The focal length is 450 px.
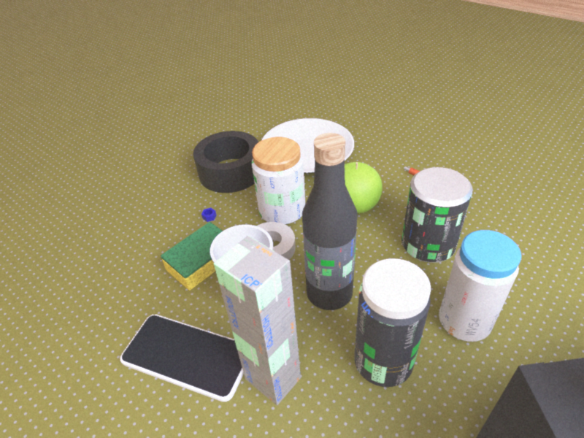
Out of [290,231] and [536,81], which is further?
[536,81]

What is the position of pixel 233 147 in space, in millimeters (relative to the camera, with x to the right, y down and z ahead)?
(-103, -125, 786)

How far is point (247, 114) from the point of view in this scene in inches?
35.90

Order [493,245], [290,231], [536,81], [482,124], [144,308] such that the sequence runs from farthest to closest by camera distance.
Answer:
[536,81] > [482,124] > [290,231] > [144,308] > [493,245]

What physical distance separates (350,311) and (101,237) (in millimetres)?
390

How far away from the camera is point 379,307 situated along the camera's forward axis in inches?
15.49

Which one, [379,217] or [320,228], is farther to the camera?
[379,217]

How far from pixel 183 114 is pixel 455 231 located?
0.605 metres

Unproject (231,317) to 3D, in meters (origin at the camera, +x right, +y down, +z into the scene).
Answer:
(-0.056, 0.090, 0.411)

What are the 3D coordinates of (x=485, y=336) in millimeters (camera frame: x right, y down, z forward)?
(220, 134, 511)

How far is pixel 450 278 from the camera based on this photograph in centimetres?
48.6

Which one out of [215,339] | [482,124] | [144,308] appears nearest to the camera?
[215,339]

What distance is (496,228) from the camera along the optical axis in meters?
0.645

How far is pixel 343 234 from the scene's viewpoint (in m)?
0.470

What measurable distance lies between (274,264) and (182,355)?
23.1cm

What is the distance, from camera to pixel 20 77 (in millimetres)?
1101

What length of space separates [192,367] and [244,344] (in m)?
0.111

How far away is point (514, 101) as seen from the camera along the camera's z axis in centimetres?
88.9

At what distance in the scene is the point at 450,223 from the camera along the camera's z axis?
55.0 centimetres

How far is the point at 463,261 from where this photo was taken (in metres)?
0.453

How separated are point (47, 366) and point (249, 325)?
296 mm

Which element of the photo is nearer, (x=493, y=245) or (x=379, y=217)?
(x=493, y=245)

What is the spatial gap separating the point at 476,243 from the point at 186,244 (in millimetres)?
367
